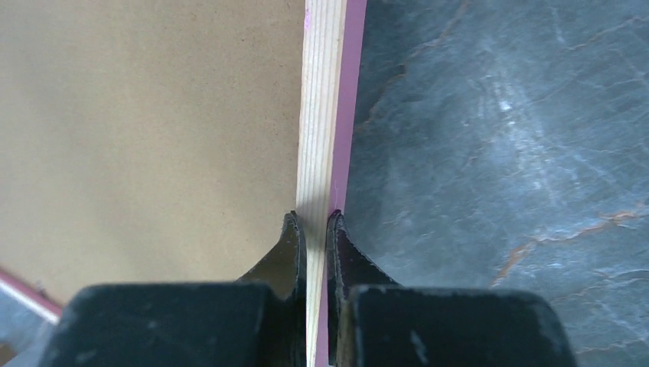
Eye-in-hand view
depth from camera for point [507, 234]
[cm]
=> 18.3 centimeters from the camera.
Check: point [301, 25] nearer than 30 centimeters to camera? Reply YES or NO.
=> YES
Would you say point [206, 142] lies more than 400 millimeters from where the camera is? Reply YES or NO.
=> NO
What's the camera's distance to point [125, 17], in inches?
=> Its depth is about 8.4 inches.
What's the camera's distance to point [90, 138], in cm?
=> The camera is 26.7 centimeters from point [90, 138].
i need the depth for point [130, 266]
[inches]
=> 12.4 inches or so.
